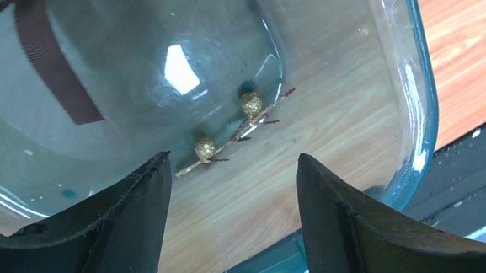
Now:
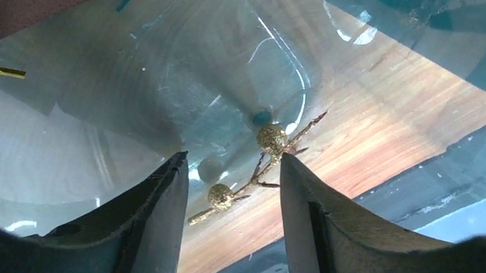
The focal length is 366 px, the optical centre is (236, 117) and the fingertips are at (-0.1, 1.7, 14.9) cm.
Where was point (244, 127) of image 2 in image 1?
[233, 93]
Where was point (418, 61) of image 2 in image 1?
[375, 60]
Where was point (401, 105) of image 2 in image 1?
[361, 106]
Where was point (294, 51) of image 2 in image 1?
[277, 32]
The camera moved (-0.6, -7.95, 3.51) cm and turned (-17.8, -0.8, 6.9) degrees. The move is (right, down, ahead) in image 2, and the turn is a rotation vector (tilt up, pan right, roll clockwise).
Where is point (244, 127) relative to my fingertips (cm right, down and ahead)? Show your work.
Same point in image 1: (233, 93)
Lens distortion: small
With the camera's turn undone = (233, 93) rotated by (17.8, 0.8, -6.9) degrees = (228, -27)
Disparity in y = -27 - 127 = -154 px
Pixels from centre = -27 - 117 = -144 px
Depth = (focal length · move down - pixels from centre · move ahead) / disparity = (366 · (-7.95) - (-144) · 3.51) / (-154) = (-2909.7 - (-505.44)) / (-154) = -2404.26 / (-154) = 15.6 cm
Right of the camera = (x - centre x) · depth / focal length = (244 - 236) · 15.6 / 366 = 0.3 cm
Down from the camera = (y - centre y) · depth / focal length = (127 - 117) · 15.6 / 366 = 0.4 cm
Offset = (right, down, depth) - fingertips = (0.3, 0.4, 15.6) - (-0.1, 1.7, 14.9) = (0.4, -1.3, 0.7) cm
Between the fingers? maybe
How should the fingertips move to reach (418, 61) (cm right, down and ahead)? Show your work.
Same point in image 1: (375, 60)
Lens distortion: small
With the camera's turn undone = (375, 60) rotated by (17.8, 0.8, -6.9) degrees = (381, -87)
Disparity in y = -87 - 61 = -148 px
Pixels from centre = -87 - 117 = -204 px
Depth = (focal length · move down - pixels from centre · move ahead) / disparity = (366 · (-7.95) - (-204) · 3.51) / (-148) = (-2909.7 - (-716.04)) / (-148) = -2193.66 / (-148) = 14.8 cm
Right of the camera = (x - centre x) · depth / focal length = (418 - 236) · 14.8 / 366 = 7.4 cm
Down from the camera = (y - centre y) · depth / focal length = (61 - 117) · 14.8 / 366 = -2.3 cm
Offset = (right, down, depth) - fingertips = (7.4, -2.3, 14.8) - (-0.1, 1.7, 14.9) = (7.5, -4.0, -0.1) cm
Between the fingers? no
